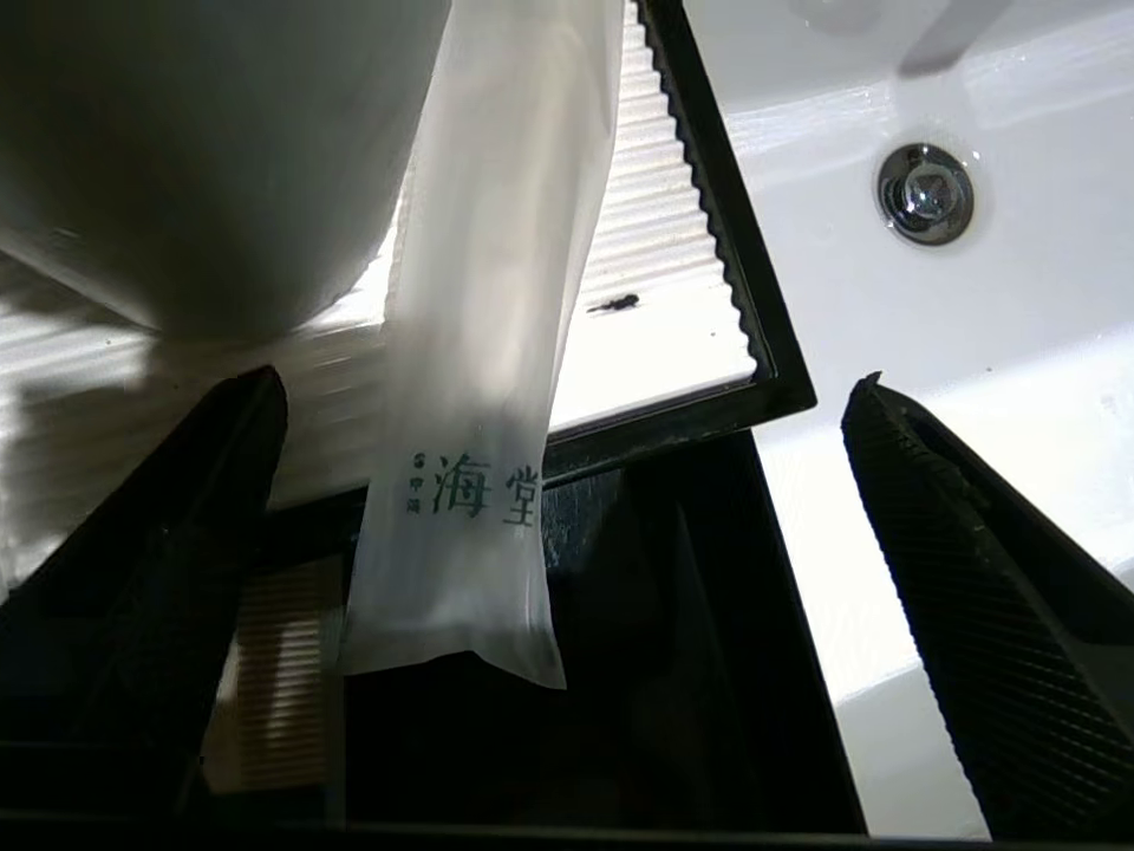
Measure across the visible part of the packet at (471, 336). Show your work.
Actual size ~ 3.0 cm
Edge pixels: (384, 328), (564, 345)
Size in the image = sqrt((564 - 384)**2 + (345 - 328)**2) = 181 px
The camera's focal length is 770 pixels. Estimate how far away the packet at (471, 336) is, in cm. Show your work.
Distance from the camera = focal length * actual size / size in the image = 770 * 3.0 / 181 = 12.8 cm
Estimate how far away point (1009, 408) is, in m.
0.389
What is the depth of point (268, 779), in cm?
16.7
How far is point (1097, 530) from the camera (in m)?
0.379
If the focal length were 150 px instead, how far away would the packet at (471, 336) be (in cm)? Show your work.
Distance from the camera = focal length * actual size / size in the image = 150 * 3.0 / 181 = 2.5 cm
